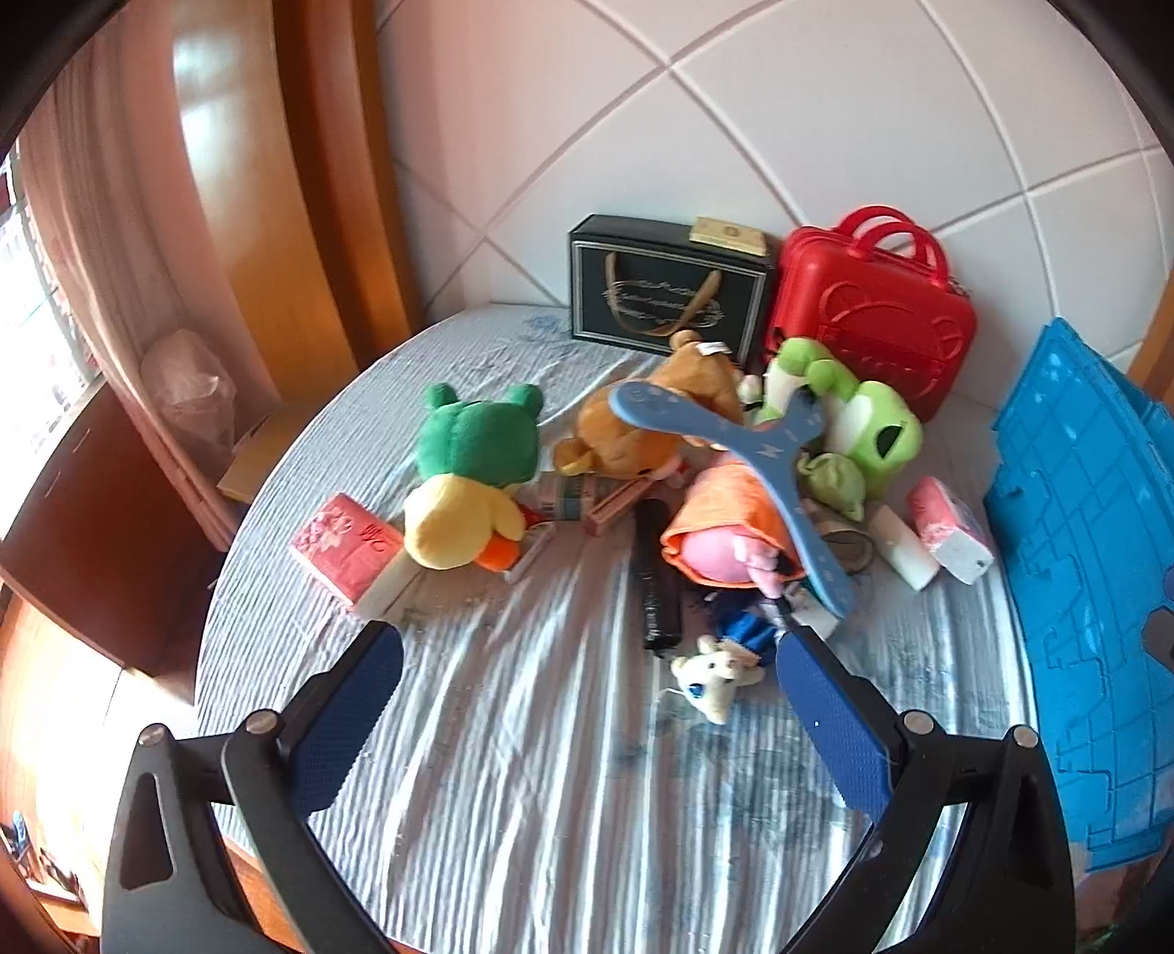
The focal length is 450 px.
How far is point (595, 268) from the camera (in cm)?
56.1
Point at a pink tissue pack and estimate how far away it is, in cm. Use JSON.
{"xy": [348, 548], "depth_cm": 38.4}
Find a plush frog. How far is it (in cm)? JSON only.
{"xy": [475, 448], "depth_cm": 38.1}
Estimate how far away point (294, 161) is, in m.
0.435
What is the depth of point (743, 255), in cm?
49.3
